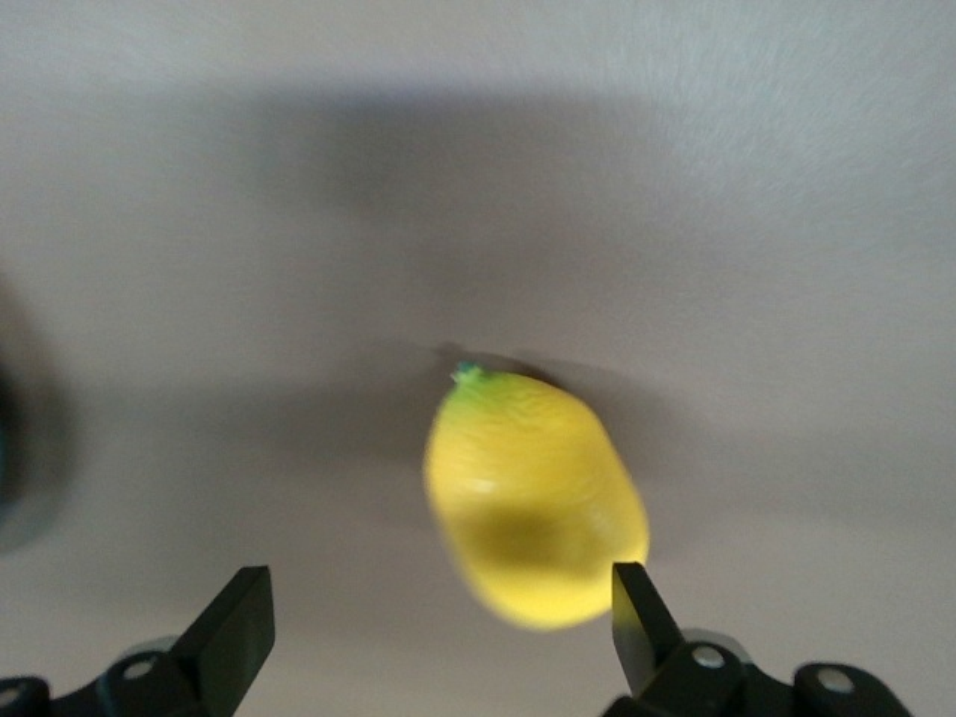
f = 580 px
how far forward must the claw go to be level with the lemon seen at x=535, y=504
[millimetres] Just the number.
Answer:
14
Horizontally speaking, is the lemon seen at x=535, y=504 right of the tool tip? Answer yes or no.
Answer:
yes
